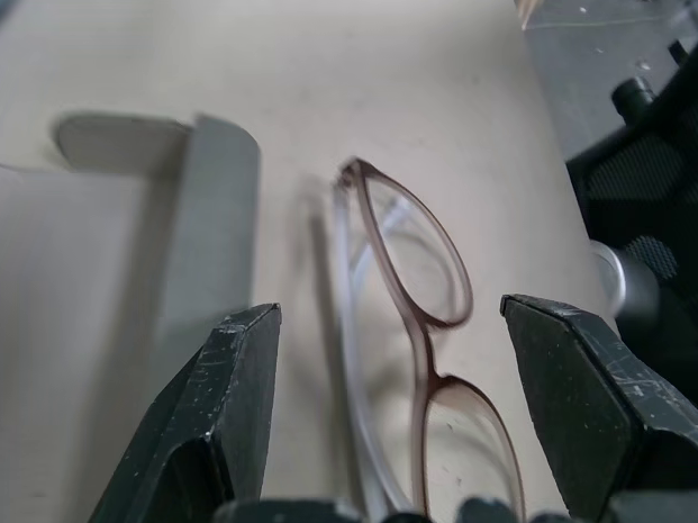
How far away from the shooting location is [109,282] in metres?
0.120

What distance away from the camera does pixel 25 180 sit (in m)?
0.126

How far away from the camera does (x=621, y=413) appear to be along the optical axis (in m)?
0.062

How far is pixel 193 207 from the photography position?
11.8 cm

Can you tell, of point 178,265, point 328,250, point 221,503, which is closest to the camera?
point 221,503

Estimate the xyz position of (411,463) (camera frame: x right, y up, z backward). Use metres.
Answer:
(0.016, -0.052, -0.112)

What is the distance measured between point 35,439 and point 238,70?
131mm

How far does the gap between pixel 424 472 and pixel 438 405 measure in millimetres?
18

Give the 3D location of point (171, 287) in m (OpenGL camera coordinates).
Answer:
(-0.043, -0.006, -0.106)

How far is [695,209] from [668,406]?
0.471 m

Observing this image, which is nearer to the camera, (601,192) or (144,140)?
(144,140)

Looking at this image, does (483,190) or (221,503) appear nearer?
(221,503)

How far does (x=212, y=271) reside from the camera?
0.112 metres

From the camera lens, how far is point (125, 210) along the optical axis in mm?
131

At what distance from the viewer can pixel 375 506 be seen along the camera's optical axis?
104mm

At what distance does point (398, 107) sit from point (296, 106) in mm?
39

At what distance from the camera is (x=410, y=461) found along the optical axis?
0.112 metres

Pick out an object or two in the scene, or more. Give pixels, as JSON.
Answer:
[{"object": "glasses", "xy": [419, 331]}]
